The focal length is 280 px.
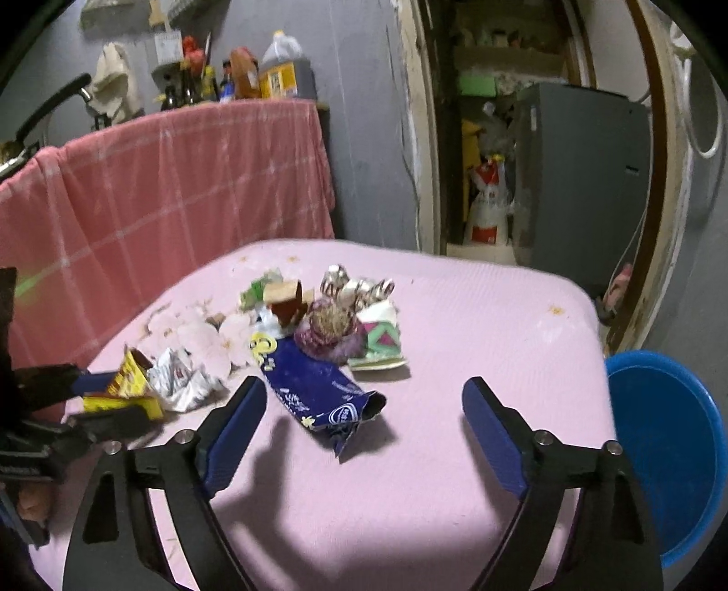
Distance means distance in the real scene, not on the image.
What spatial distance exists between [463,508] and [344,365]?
0.110m

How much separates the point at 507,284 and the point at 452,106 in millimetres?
1343

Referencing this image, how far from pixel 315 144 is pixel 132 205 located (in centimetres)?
42.8

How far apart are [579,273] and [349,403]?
3.833 feet

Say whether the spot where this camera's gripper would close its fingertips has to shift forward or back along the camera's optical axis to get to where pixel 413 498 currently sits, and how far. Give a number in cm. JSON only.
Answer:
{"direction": "back", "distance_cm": 3.4}

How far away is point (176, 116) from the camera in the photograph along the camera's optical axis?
261 mm

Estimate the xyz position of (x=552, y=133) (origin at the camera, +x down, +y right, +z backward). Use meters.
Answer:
(-0.565, 0.636, -0.639)

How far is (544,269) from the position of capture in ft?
3.058

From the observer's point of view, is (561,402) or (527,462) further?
(561,402)

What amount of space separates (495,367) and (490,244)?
1490mm

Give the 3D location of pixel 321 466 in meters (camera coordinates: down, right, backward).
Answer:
(0.074, -0.018, -0.111)

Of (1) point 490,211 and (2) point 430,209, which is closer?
(2) point 430,209

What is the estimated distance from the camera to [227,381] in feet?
0.512

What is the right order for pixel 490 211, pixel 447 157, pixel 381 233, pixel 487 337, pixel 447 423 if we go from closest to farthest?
pixel 447 423
pixel 487 337
pixel 381 233
pixel 447 157
pixel 490 211

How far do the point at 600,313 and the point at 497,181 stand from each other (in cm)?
87.0

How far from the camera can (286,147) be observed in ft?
1.578

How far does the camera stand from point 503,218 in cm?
136.9

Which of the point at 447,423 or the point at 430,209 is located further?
the point at 430,209

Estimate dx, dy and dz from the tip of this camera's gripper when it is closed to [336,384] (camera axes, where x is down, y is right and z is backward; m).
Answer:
(0.008, -0.015, -0.019)

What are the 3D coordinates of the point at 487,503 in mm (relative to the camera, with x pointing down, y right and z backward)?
(84, 53, -86)

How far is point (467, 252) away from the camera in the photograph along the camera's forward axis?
4.559 feet

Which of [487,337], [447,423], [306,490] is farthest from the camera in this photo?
[487,337]

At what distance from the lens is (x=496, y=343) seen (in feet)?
0.548

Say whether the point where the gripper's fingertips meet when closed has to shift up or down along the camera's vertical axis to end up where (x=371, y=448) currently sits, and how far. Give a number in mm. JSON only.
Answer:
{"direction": "down", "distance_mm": 31}

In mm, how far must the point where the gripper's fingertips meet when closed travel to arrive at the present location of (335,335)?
47

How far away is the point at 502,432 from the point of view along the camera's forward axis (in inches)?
2.87

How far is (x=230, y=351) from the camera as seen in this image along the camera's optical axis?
187 mm
